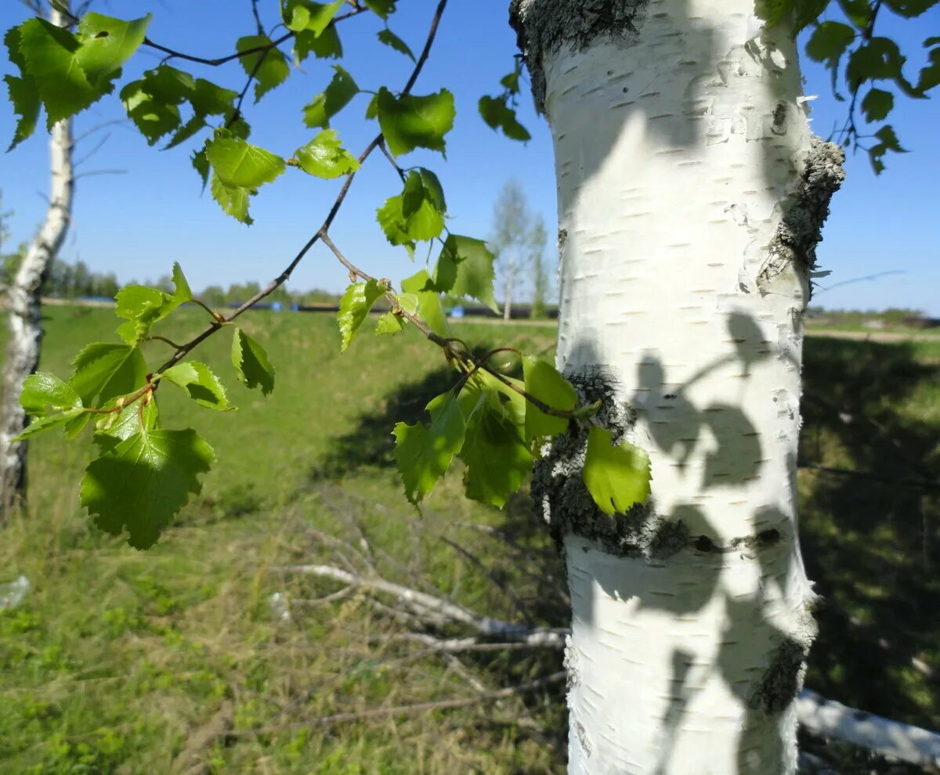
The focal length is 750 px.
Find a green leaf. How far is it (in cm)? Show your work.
Location: (145, 482)
Edges: (95, 520), (203, 440)
Size in pixels = sqrt((203 - 95)**2 + (520 - 440)**2) = 134 px
Physical size ~ 4.3 cm
Depth = focal length * physical size / size in pixels = 750 * 4.3 / 134 = 24.1 cm
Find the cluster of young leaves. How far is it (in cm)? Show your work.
Location: (131, 416)
Edges: (109, 531), (177, 264)
Size in pixels = sqrt((177 - 109)**2 + (531 - 264)**2) = 276 px
Physical size ~ 9.0 cm
Depth = focal length * physical size / size in pixels = 750 * 9.0 / 276 = 24.5 cm
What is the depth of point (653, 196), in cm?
27.2
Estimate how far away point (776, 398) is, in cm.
27.9
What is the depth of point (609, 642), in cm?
29.2
